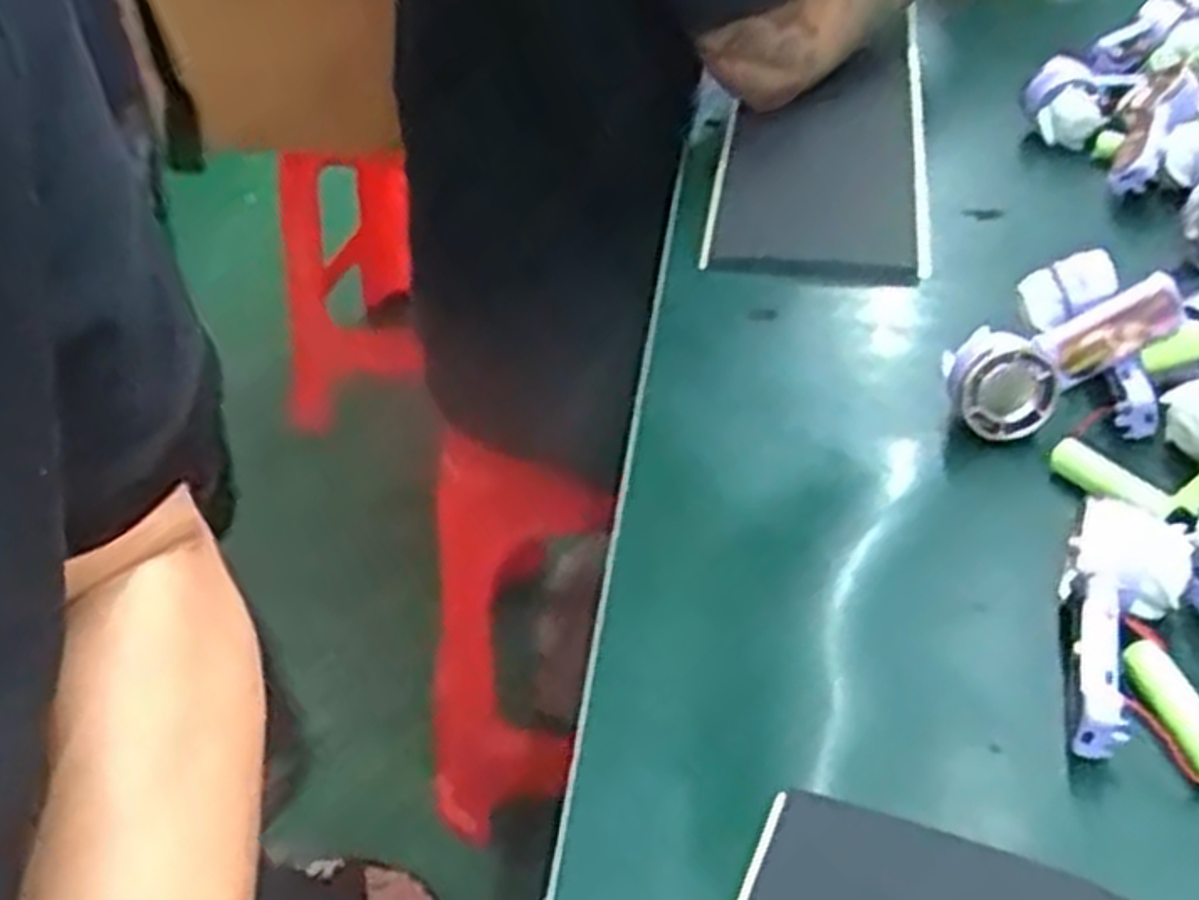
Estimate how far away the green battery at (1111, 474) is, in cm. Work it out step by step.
Endpoints: (1052, 448), (1165, 517)
Actual size ≈ 5.1 cm
Size in pixels = √((1165 - 1052)² + (517 - 448)²) = 132 px
Focal length ≈ 1320 px
Depth = focal length × actual size / size in pixels = 1320 × 5.1 / 132 = 51.0 cm
